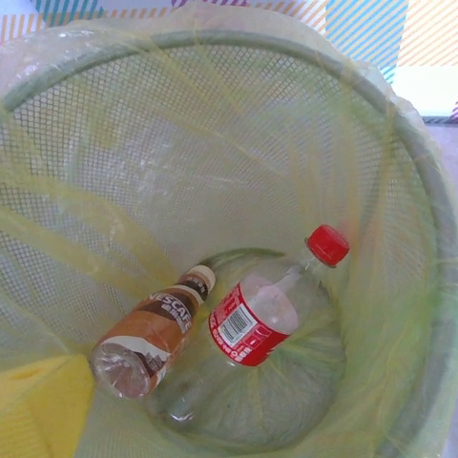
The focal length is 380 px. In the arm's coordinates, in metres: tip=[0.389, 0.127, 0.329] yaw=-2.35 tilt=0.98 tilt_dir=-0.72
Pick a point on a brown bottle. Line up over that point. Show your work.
Brown bottle: pixel (151, 336)
Spot straight below the gripper: (305, 423)
Offset right in the image ≈ -0.118 m
Offset up in the image ≈ 0.060 m
Image right, in the arm's axes = (cos(yaw), sin(yaw)) = (cos(-2.35), sin(-2.35)) = (-0.703, -0.711)
Image up, in the arm's axes = (-sin(yaw), cos(yaw)) = (0.711, -0.703)
Move = offset right × image right + offset up × image up = -0.118 × (-0.703, -0.711) + 0.060 × (0.711, -0.703) = (0.126, 0.042) m
Target = tip + move = (0.389, 0.127) + (0.126, 0.042) = (0.515, 0.169) m
Distance to move = √(0.126² + 0.042²) = 0.133 m
Lined up already (within 0.02 m)? 0.133 ≥ 0.02, so no
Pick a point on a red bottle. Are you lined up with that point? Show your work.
Red bottle: pixel (261, 310)
Spot straight below the gripper: (305, 423)
Offset right in the image ≈ -0.026 m
Offset up in the image ≈ 0.074 m
Image right, in the arm's axes = (cos(yaw), sin(yaw)) = (cos(-2.35), sin(-2.35)) = (-0.703, -0.711)
Image up, in the arm's axes = (-sin(yaw), cos(yaw)) = (0.711, -0.703)
Move = offset right × image right + offset up × image up = -0.026 × (-0.703, -0.711) + 0.074 × (0.711, -0.703) = (0.071, -0.034) m
Target = tip + move = (0.389, 0.127) + (0.071, -0.034) = (0.460, 0.093) m
Distance to move = √(0.071² + (-0.034)²) = 0.079 m
Lined up (within 0.02 m)? 0.079 ≥ 0.02, so no
